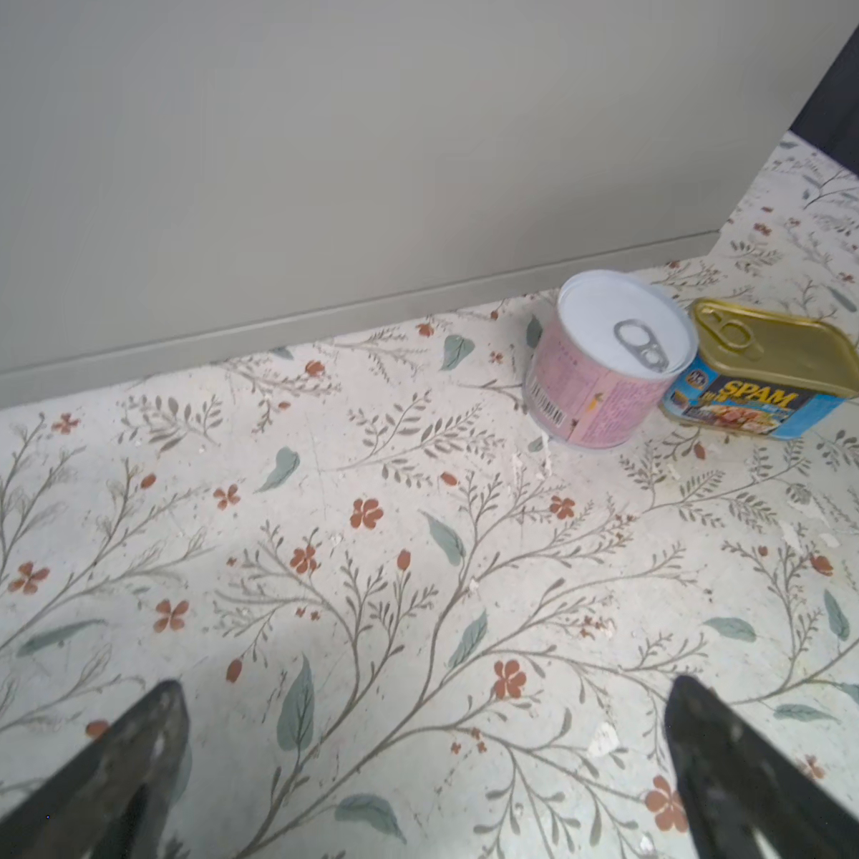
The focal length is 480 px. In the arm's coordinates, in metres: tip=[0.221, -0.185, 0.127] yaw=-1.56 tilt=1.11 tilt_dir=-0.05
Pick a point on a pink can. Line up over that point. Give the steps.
Pink can: pixel (606, 373)
Spot straight below the gripper: (381, 762)
Offset right in the image ≈ 0.099 m
Offset up in the image ≈ 0.146 m
Image right, in the arm's axes = (cos(yaw), sin(yaw)) = (cos(-1.56), sin(-1.56)) = (0.011, -1.000)
Image up, in the arm's axes = (-sin(yaw), cos(yaw)) = (1.000, 0.011)
Move = offset right × image right + offset up × image up = 0.099 × (0.011, -1.000) + 0.146 × (1.000, 0.011) = (0.147, -0.097) m
Target = tip + move = (0.221, -0.185) + (0.147, -0.097) = (0.368, -0.282) m
Length of the move = √(0.147² + (-0.097)²) = 0.176 m
Already lined up (within 0.02 m)? 0.176 ≥ 0.02, so no
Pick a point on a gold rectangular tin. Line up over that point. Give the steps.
Gold rectangular tin: pixel (769, 373)
Spot straight below the gripper: (381, 762)
Offset right in the image ≈ 0.200 m
Offset up in the image ≈ 0.164 m
Image right, in the arm's axes = (cos(yaw), sin(yaw)) = (cos(-1.56), sin(-1.56)) = (0.011, -1.000)
Image up, in the arm's axes = (-sin(yaw), cos(yaw)) = (1.000, 0.011)
Move = offset right × image right + offset up × image up = 0.200 × (0.011, -1.000) + 0.164 × (1.000, 0.011) = (0.166, -0.198) m
Target = tip + move = (0.221, -0.185) + (0.166, -0.198) = (0.387, -0.383) m
Length of the move = √(0.166² + (-0.198)²) = 0.258 m
Already lined up (within 0.02 m)? 0.258 ≥ 0.02, so no
